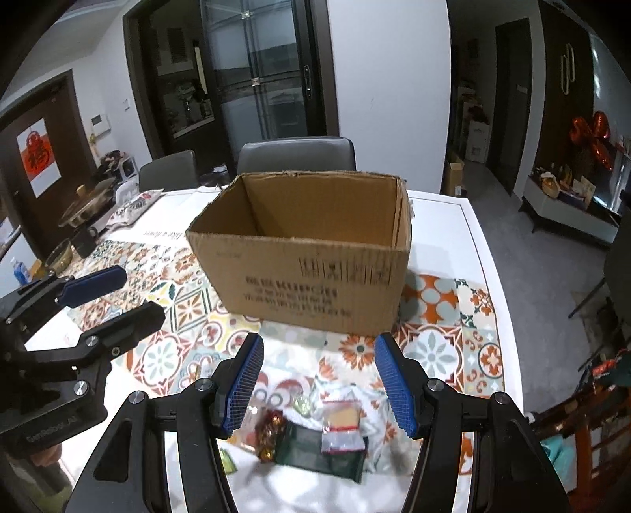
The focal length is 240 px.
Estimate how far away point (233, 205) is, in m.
0.321
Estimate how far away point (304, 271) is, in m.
0.225
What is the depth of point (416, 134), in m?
1.057
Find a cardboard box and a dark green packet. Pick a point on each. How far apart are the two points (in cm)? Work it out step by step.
Cardboard box: at (312, 250), depth ≈ 20.3 cm
Dark green packet: at (299, 446), depth ≈ 20.2 cm
Offset in the image plane ≈ 19.6 cm
Depth offset = 20.3 - 20.2 = 0.1 cm
Distance = √(offset in the image plane² + depth offset²) = √(19.6² + 0.1²) = 19.6 cm
